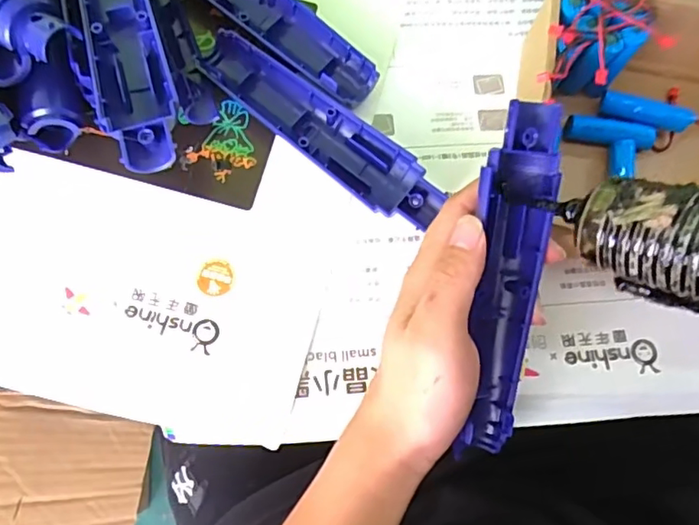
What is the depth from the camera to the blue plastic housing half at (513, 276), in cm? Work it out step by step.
Edge pixels: (527, 102), (495, 451)
True size across the view ≈ 16.5 cm
Size in pixels = √((527 - 495)² + (451 - 102)²) = 350 px
Focal length ≈ 560 px
Depth = focal length × true size / size in pixels = 560 × 16.5 / 350 = 26.4 cm
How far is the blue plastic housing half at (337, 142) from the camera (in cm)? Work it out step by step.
Edge pixels: (210, 55), (437, 213)
True size across the view ≈ 16.4 cm
Size in pixels = √((437 - 210)² + (213 - 55)²) = 277 px
Depth = focal length × true size / size in pixels = 560 × 16.4 / 277 = 33.2 cm
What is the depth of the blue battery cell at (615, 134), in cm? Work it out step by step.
Edge pixels: (564, 127), (656, 138)
True size across the view ≈ 5.6 cm
Size in pixels = √((656 - 564)² + (138 - 127)²) = 93 px
Depth = focal length × true size / size in pixels = 560 × 5.6 / 93 = 33.7 cm
